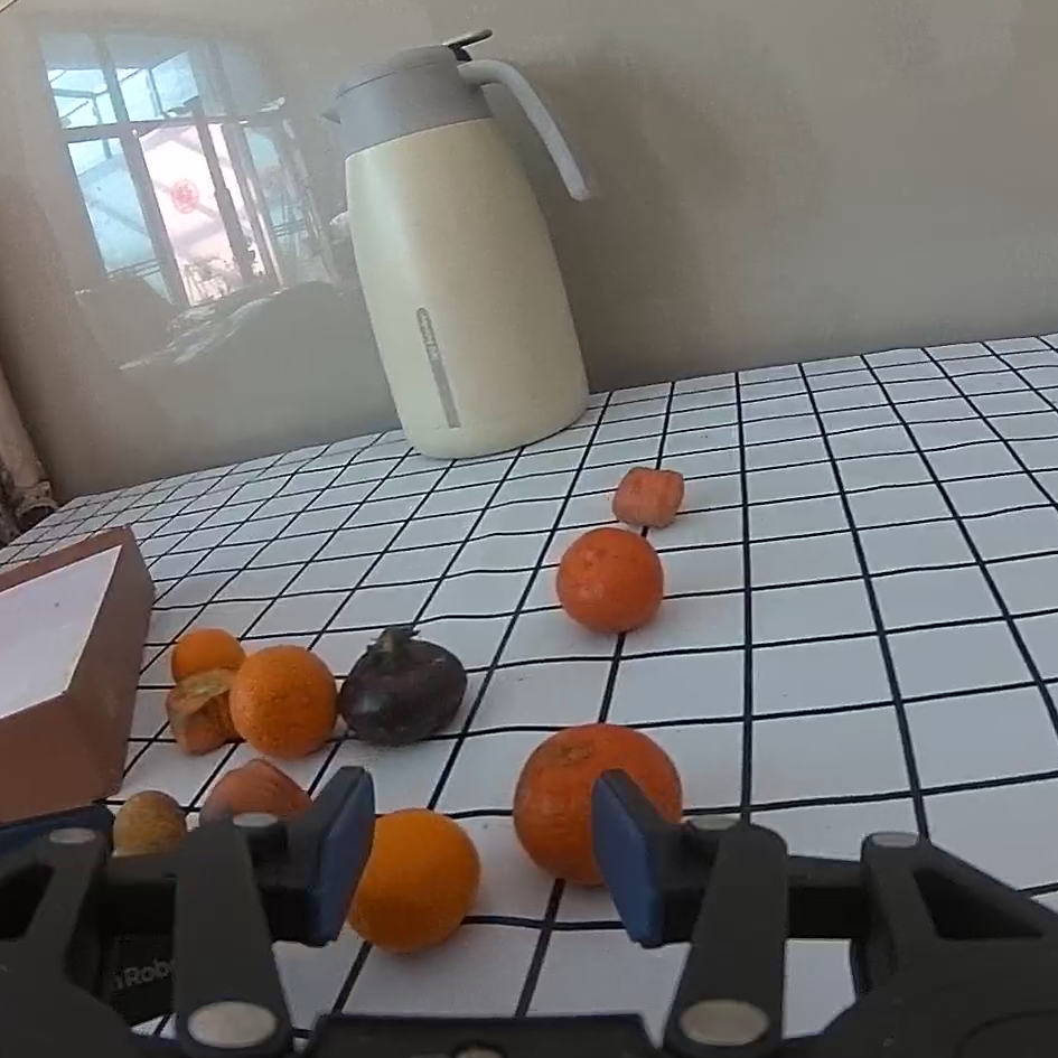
Suppose a lens blur is added that grows stronger with distance from the camera. Which of the cream thermos jug or the dark wrinkled fruit at pixel [404, 690] would be less blurred? -> the dark wrinkled fruit
Taking image rows numbered from the top, is the row of the cream thermos jug minus the row of the orange at pixel [418, 887] negative or positive? -> negative
Suppose the cream thermos jug were placed in the dark wrinkled fruit at pixel [404, 690]'s spot. Would it appear larger in the camera image than it does now? -> yes
